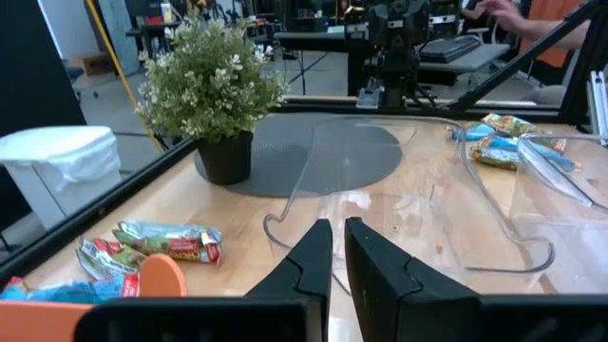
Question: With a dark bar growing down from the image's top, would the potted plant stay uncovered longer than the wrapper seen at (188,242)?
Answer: no

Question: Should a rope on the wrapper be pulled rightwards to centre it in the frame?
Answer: yes

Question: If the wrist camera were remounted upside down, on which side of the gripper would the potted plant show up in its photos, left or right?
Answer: right

